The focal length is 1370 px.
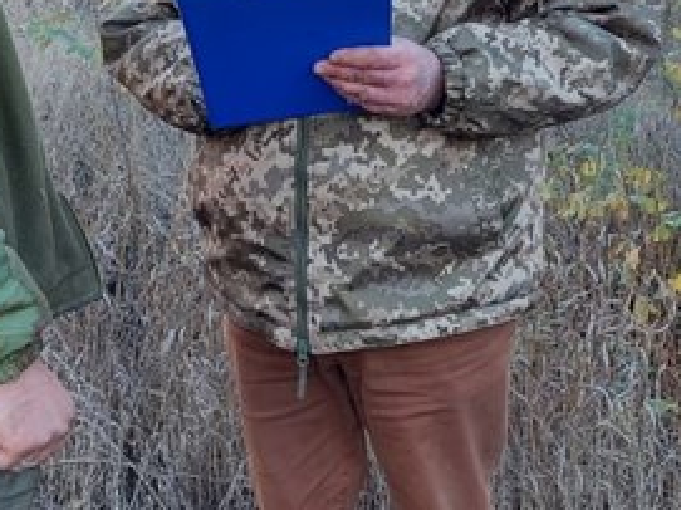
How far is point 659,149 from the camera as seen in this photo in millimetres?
3569

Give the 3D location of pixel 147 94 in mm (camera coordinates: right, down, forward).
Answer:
(-297, -247, 2092)

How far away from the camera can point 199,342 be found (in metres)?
3.37

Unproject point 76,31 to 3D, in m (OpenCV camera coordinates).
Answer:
(-0.89, -0.76, 4.60)

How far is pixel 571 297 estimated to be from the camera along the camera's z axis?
10.3ft

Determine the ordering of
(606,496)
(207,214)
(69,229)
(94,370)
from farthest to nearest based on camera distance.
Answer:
(94,370) > (606,496) > (207,214) > (69,229)

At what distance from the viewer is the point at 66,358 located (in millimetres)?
3587

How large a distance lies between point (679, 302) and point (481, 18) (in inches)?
51.9

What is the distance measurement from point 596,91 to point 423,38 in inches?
10.3

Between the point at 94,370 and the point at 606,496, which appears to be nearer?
the point at 606,496

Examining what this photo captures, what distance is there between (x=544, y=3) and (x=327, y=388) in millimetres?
697

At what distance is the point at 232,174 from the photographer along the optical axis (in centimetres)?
206

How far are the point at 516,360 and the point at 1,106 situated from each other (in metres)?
1.70

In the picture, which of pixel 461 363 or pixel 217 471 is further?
pixel 217 471

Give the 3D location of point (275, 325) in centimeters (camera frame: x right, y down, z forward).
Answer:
(-10, 11, 207)

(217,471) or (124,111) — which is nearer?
(217,471)

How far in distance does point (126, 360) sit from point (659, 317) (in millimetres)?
1371

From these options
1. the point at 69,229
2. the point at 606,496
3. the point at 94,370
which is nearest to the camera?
the point at 69,229

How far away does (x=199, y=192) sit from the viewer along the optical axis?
215 cm

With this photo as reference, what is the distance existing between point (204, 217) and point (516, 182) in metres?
0.49

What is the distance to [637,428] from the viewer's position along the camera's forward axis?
2.94 m

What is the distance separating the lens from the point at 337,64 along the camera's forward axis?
1.81 metres

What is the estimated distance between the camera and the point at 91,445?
3360 mm
